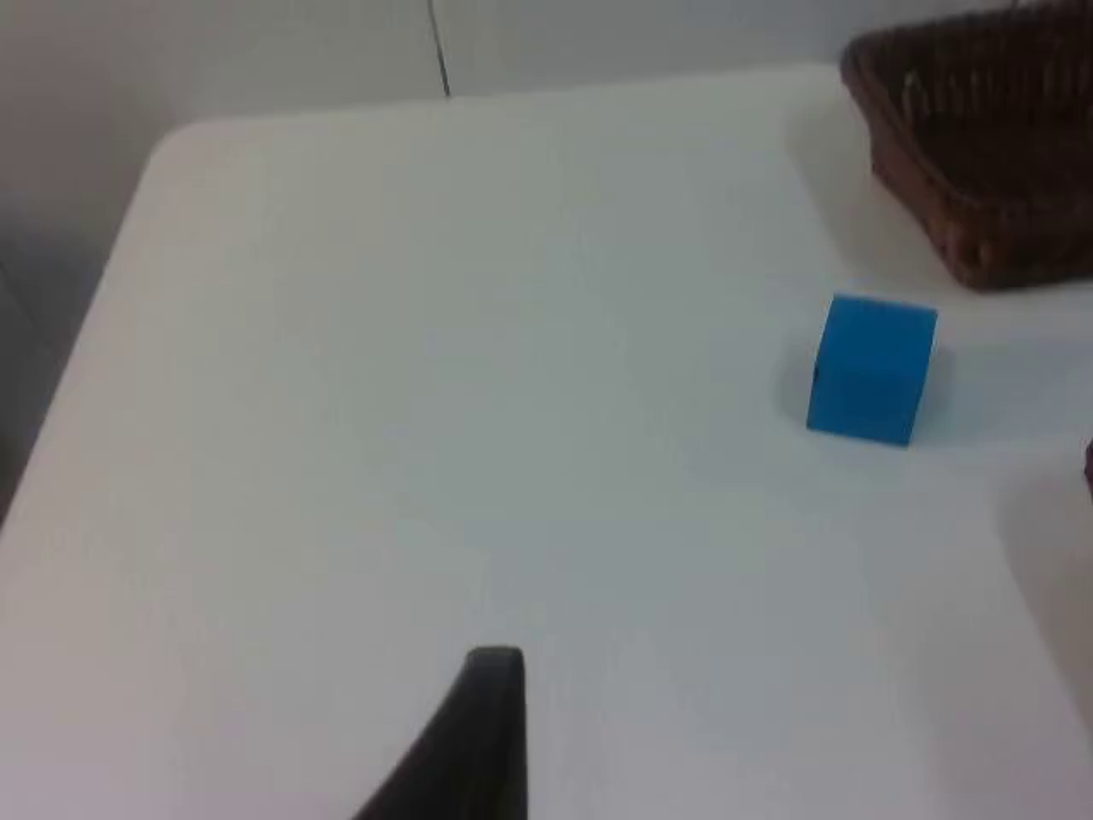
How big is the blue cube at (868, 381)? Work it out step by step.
True size ~ 6.7 cm
Endpoints: (859, 436), (883, 301)
Size in pixels = sqrt((883 - 859)**2 + (436 - 301)**2) = 137 px
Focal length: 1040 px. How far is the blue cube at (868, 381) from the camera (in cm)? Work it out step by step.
Distance from the camera = focal length * true size / size in pixels = 1040 * 6.7 / 137 = 50.9 cm
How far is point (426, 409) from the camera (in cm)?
56.7
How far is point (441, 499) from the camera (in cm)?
52.3
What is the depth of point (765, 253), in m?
0.628
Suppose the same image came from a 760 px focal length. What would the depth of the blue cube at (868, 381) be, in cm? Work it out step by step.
Distance from the camera = focal length * true size / size in pixels = 760 * 6.7 / 137 = 37.2 cm
